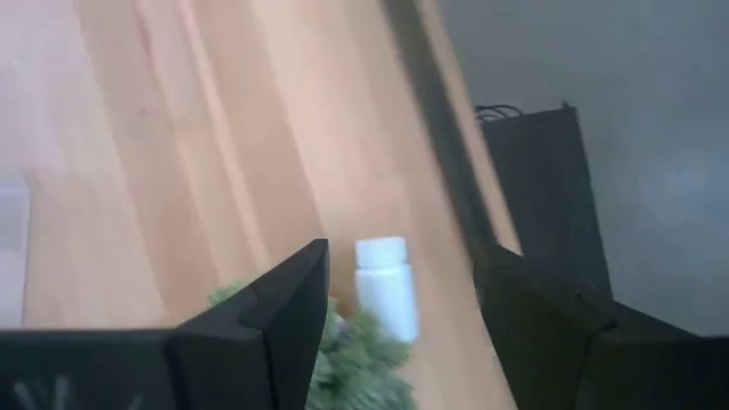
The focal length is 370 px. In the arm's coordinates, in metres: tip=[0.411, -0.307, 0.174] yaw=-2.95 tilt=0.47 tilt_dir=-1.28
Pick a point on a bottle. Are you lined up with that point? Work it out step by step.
Bottle: pixel (383, 277)
Going straight down, the gripper lands at: (389, 252)
Error right in the image ≈ -0.004 m
Error up in the image ≈ -0.016 m
Image right, in the arm's axes = (cos(yaw), sin(yaw)) = (cos(-2.95), sin(-2.95)) = (-0.982, -0.190)
Image up, in the arm's axes = (-sin(yaw), cos(yaw)) = (0.190, -0.982)
Move = error right × image right + error up × image up = -0.004 × (-0.982, -0.190) + (-0.016) × (0.190, -0.982) = (0.001, 0.016) m
Goal = tip + move = (0.411, -0.307) + (0.001, 0.016) = (0.412, -0.291) m
Distance to move = √(0.001² + 0.016²) = 0.016 m
Lined up (within 0.02 m)? 0.016 < 0.02, so yes
